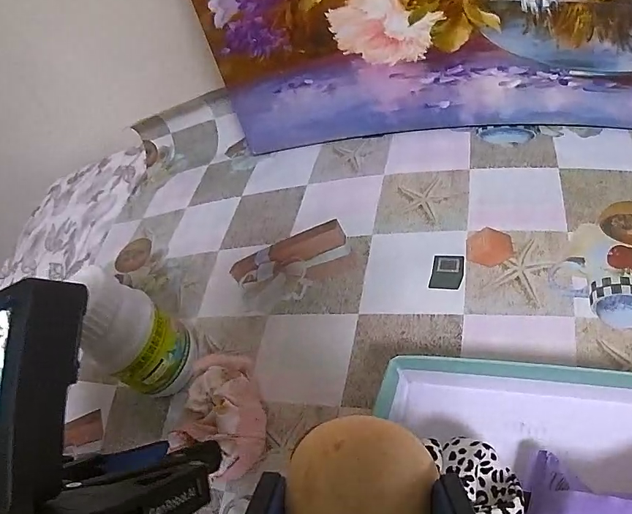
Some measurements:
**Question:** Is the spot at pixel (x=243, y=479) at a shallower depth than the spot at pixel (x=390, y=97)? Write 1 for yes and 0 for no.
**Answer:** 1

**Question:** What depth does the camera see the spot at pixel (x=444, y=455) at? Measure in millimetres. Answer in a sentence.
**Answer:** The depth is 175 millimetres.

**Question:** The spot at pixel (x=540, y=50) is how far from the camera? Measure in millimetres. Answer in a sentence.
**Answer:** I'd say 285 millimetres.

